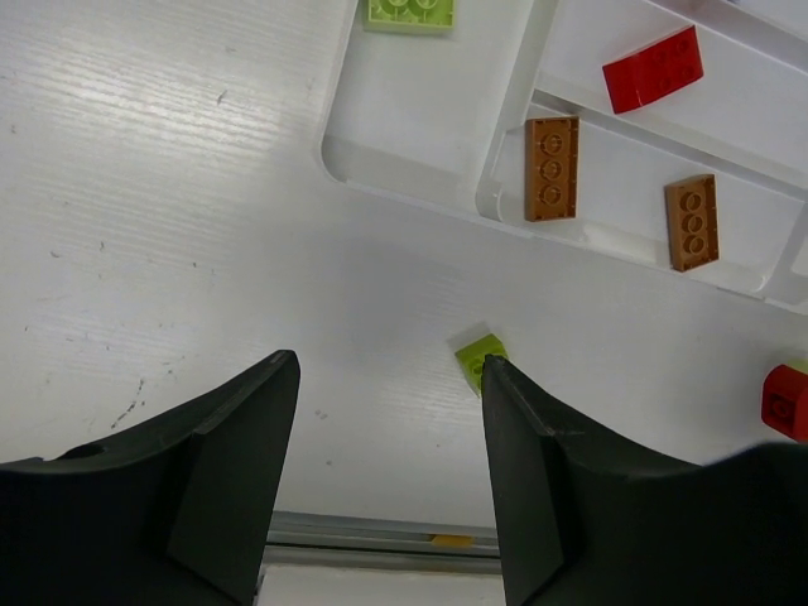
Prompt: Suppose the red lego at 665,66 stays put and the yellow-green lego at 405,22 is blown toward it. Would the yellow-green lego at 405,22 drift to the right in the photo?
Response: yes

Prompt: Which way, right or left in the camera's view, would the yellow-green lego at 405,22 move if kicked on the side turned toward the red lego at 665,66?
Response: left

